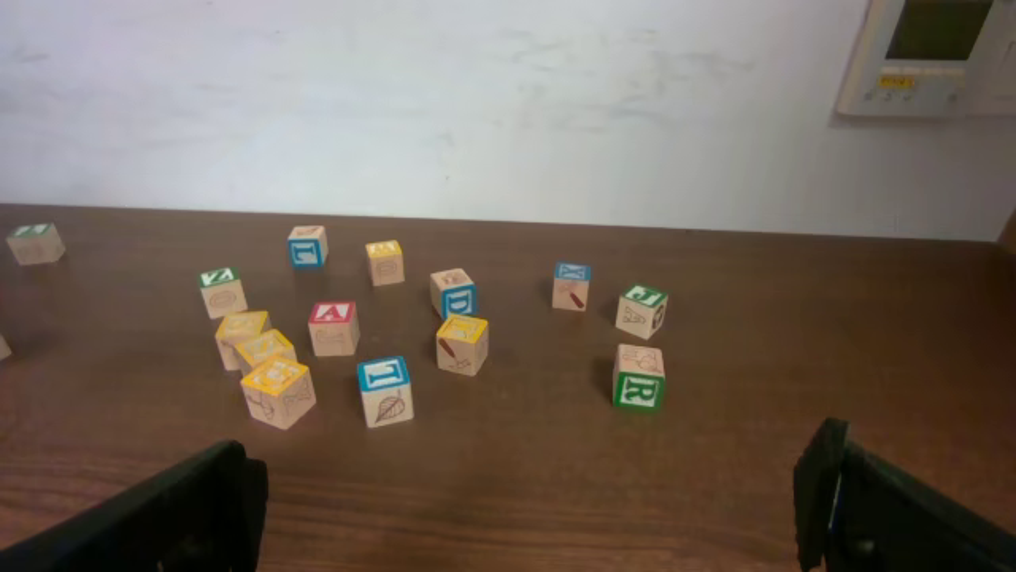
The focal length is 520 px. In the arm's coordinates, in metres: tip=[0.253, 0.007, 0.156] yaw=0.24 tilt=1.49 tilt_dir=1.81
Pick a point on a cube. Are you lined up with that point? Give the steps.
Cube: pixel (332, 324)
Going straight down, the gripper lands: below the picture
Gap right in the picture ≈ -0.127 m
Gap up in the picture ≈ 0.252 m
Picture right, in the arm's axes = (cos(yaw), sin(yaw)) = (cos(0.24), sin(0.24)) = (0.971, 0.238)
Picture up, in the arm's axes = (-sin(yaw), cos(yaw)) = (-0.238, 0.971)
Move = gap right × picture right + gap up × picture up = -0.127 × (0.971, 0.238) + 0.252 × (-0.238, 0.971) = (-0.183, 0.214) m
Goal = tip + move = (0.253, 0.007) + (-0.183, 0.214) = (0.070, 0.221) m
Length of the move = √((-0.183)² + 0.214²) = 0.282 m
Lined up (within 0.02 m)? 0.282 ≥ 0.02, so no
